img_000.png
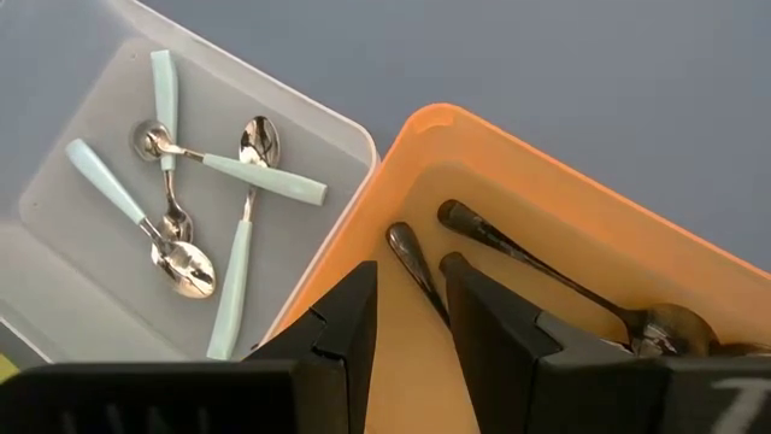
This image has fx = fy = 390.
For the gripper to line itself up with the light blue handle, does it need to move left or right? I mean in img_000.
left
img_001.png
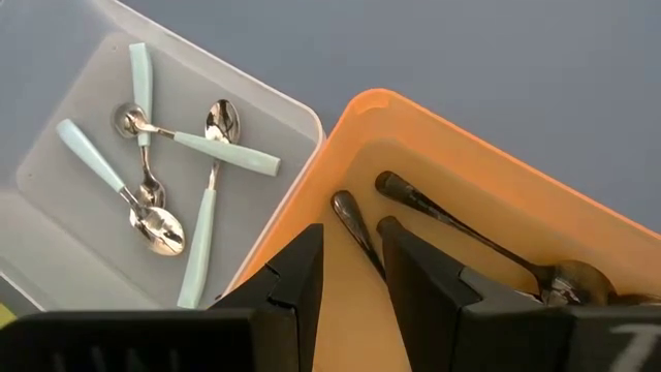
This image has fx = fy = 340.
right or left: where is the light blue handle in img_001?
left
